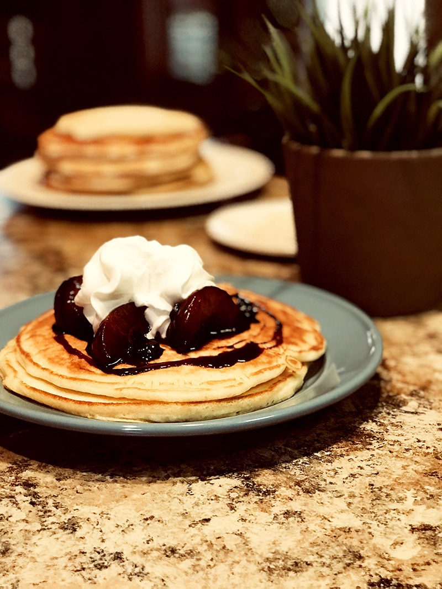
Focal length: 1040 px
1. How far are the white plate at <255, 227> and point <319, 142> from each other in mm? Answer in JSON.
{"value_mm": 174}
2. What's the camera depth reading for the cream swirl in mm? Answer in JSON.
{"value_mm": 457}
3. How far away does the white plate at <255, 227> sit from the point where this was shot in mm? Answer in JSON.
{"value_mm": 728}
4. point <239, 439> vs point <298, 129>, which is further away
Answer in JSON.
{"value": "point <298, 129>"}
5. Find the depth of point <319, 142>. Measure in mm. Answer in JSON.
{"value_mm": 560}
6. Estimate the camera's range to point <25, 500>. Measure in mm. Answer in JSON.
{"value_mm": 394}
